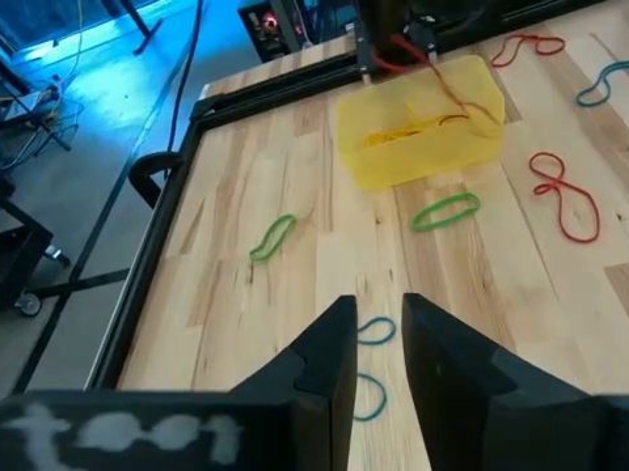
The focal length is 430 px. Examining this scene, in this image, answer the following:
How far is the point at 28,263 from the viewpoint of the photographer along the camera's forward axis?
2073 mm

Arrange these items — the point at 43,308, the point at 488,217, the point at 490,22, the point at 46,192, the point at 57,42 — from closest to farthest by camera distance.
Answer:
the point at 488,217 < the point at 490,22 < the point at 43,308 < the point at 46,192 < the point at 57,42

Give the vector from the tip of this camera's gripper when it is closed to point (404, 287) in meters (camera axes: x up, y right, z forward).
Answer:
(-0.030, 0.070, 0.300)

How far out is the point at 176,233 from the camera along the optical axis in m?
0.61

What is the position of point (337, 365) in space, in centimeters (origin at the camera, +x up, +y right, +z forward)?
(-2.1, 0.4, 6.8)

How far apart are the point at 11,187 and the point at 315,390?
3.73 metres

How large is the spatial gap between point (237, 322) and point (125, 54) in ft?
15.37

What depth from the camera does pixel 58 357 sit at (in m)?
1.81

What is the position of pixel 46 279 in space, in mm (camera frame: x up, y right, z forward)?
(-222, -1348, 2221)

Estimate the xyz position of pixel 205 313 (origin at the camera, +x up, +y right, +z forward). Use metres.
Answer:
(-0.088, -0.122, 0.486)

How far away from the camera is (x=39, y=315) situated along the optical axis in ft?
6.72

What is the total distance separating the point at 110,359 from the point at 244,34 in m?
3.45

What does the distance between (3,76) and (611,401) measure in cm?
480.5

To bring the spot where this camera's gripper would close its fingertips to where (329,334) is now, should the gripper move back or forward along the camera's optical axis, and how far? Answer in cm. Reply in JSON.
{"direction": "back", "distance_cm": 2.8}

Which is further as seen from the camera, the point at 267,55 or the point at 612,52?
the point at 267,55

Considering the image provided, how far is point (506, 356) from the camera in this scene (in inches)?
2.72

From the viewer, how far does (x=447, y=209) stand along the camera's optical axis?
0.45m

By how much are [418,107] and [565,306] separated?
32.2cm

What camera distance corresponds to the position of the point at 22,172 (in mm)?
3299

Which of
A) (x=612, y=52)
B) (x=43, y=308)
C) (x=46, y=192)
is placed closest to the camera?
(x=612, y=52)

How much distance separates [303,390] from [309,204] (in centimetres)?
48.4

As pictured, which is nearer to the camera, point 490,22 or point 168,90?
point 490,22

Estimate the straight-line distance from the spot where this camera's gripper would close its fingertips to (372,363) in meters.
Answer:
0.28

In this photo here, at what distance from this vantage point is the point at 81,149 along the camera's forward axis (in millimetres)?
3170

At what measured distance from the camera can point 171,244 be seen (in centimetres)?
59.6

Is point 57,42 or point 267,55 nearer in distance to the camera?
point 267,55

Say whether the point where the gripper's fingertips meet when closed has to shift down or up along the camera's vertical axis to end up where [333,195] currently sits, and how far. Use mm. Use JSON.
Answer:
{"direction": "up", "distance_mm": 70}
